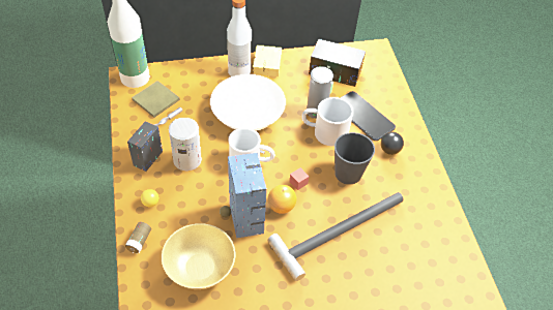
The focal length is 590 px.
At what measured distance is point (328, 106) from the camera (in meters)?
1.468

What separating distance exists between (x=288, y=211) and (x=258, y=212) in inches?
4.21

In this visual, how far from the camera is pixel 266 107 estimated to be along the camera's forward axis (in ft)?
5.000

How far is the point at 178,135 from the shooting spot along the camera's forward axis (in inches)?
51.27

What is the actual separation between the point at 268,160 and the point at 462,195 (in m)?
1.286

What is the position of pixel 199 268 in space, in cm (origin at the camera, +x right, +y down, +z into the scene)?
(-16.3, 23.9, 123.2)

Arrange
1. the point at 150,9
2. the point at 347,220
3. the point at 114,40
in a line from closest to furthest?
the point at 347,220, the point at 114,40, the point at 150,9

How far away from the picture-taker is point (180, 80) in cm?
158.1

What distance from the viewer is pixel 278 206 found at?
1.293 metres

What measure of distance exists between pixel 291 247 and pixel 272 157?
224 millimetres

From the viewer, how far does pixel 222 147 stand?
144.5 centimetres

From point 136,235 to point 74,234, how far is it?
1.090 meters

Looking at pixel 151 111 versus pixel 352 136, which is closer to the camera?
pixel 352 136

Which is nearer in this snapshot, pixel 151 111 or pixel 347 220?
pixel 347 220

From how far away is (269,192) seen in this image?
1314 mm

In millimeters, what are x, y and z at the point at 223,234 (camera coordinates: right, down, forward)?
(-112, 166, 1233)

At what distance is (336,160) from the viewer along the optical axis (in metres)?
1.349

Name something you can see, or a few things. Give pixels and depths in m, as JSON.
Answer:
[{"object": "hammer", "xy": [327, 235], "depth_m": 1.274}, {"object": "bowl", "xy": [248, 101], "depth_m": 1.537}, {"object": "box", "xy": [145, 146], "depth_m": 1.334}, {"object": "can", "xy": [184, 144], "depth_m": 1.312}]
